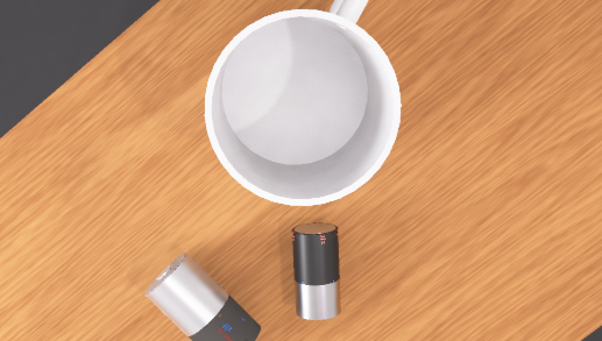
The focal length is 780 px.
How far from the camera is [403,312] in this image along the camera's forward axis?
46.5cm

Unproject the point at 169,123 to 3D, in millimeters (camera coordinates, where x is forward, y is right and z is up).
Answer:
(438, -74, 26)

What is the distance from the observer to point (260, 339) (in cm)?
46.4

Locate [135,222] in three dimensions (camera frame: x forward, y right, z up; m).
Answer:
(0.447, -0.095, -0.030)

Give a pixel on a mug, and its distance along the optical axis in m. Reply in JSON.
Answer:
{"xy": [306, 99], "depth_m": 0.435}

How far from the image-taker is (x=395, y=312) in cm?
46.4

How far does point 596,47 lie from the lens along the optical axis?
0.44 metres

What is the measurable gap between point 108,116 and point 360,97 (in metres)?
0.14

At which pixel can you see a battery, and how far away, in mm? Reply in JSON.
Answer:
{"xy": [317, 271], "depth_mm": 430}

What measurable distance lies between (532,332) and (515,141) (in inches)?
4.62

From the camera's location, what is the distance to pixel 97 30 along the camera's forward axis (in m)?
0.43

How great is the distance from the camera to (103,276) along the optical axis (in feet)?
1.48

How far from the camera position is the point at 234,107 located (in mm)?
434

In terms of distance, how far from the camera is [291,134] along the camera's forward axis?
0.44 m
